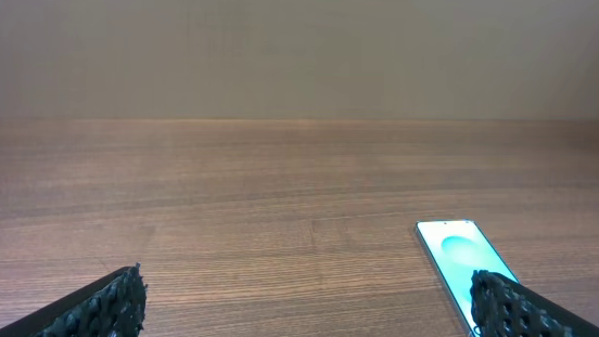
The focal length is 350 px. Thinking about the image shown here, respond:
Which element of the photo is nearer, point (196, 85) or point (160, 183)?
point (160, 183)

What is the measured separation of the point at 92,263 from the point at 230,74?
362 millimetres

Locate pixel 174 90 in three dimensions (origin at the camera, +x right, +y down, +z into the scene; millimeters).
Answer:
(-207, -130, 591)

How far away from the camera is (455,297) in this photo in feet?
0.992

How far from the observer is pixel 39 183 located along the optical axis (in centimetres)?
43.6

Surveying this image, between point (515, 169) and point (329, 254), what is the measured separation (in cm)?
35.1

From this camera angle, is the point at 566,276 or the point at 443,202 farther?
the point at 443,202

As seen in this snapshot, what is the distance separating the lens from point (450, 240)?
0.363 m

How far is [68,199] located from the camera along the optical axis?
1.351 feet

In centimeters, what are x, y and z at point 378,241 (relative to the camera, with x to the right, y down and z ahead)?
(8.4, 7.7, 37.1)

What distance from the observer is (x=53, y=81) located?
56.5 cm

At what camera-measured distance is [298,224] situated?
0.390m

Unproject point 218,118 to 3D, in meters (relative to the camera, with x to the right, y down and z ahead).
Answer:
(-0.140, -0.087, 0.619)

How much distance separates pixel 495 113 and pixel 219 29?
544 millimetres

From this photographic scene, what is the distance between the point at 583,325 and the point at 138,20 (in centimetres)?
60.7

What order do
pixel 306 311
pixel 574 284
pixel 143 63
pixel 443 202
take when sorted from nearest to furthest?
pixel 306 311, pixel 574 284, pixel 443 202, pixel 143 63

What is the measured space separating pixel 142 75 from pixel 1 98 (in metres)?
0.221

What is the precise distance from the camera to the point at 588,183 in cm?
48.8

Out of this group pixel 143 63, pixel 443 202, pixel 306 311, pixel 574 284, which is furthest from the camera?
pixel 143 63

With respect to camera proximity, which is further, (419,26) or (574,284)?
(419,26)

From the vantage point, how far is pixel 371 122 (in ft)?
2.094

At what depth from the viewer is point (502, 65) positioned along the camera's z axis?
2.073ft

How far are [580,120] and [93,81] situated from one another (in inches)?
36.57
